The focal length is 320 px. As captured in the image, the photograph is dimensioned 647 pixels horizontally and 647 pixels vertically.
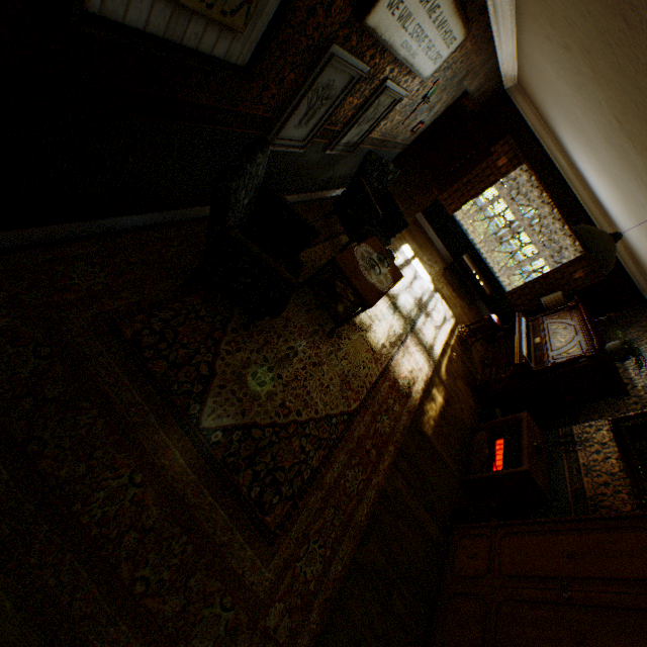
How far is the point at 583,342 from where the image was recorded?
18.4 feet

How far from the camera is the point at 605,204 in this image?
6012 mm

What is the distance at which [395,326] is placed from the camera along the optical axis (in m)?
5.20

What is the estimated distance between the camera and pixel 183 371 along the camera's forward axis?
2.53 meters

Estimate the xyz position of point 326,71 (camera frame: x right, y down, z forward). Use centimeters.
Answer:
(2, -204, 262)

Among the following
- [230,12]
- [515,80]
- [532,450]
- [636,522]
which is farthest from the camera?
[515,80]

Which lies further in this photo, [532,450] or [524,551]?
[532,450]

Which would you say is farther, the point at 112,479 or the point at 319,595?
the point at 319,595

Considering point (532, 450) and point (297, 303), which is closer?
point (297, 303)

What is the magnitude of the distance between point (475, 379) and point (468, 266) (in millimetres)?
3107

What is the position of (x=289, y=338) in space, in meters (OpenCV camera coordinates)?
(-0.36, 0.16, 3.47)

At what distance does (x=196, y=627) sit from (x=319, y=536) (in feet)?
3.46

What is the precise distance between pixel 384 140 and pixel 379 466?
4674mm

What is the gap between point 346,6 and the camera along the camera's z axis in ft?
7.17

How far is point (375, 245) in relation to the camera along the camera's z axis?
432 cm

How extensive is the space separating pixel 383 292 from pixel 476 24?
3132 mm

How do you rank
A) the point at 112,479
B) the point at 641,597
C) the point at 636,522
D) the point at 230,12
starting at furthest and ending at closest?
the point at 636,522 > the point at 641,597 > the point at 112,479 > the point at 230,12

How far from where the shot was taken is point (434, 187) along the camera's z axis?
6.57m

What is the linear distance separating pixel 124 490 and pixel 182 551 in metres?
0.52

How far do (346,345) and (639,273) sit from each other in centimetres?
730

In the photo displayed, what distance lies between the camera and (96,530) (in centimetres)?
180

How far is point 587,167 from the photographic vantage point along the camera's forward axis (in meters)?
5.30

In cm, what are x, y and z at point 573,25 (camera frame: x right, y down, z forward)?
(187, -222, 241)
